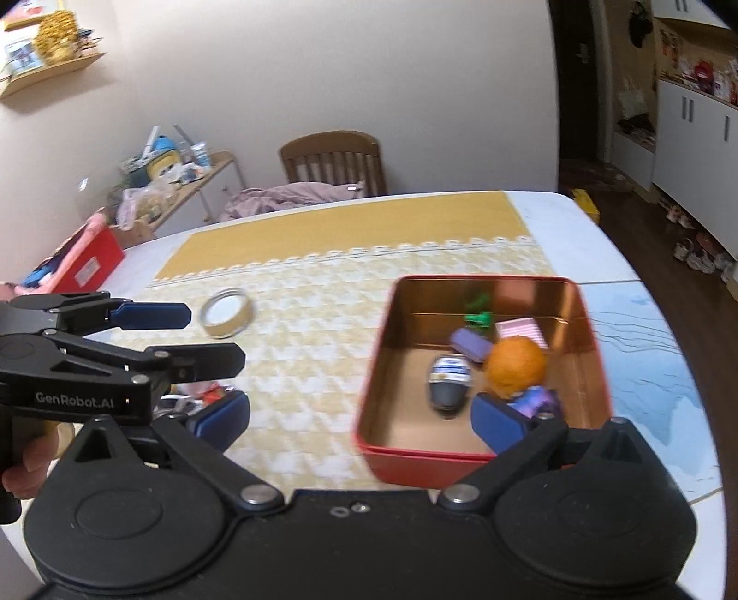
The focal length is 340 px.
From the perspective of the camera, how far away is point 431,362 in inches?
12.72

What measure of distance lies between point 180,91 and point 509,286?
4.615 feet

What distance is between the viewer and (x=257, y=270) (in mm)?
524

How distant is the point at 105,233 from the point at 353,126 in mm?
905

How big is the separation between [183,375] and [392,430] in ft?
0.616

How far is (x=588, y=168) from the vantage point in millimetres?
2162

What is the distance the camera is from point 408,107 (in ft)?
3.460

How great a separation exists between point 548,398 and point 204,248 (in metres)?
0.653

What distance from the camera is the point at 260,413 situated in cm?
32.2

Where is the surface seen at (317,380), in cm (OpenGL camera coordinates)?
(-4.4, -6.6, -34.0)

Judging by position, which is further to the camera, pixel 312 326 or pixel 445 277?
pixel 312 326

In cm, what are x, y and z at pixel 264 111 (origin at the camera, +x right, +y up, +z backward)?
(-36.2, 76.4, -109.7)

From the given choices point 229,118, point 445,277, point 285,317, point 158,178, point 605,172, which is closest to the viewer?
point 445,277

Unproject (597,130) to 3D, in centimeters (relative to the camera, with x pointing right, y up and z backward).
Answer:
(204.6, 159.4, -213.2)

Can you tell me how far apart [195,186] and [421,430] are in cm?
109.4

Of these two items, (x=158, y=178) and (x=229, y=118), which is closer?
(x=158, y=178)

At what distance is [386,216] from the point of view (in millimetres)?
565

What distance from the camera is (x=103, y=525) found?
1.40 inches

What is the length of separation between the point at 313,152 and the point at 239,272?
81.6 cm

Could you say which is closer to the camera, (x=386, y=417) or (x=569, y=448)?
(x=569, y=448)

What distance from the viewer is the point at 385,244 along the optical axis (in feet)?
1.633

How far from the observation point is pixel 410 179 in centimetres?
124.6

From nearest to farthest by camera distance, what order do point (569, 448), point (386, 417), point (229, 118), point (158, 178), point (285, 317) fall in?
point (569, 448) → point (386, 417) → point (285, 317) → point (158, 178) → point (229, 118)
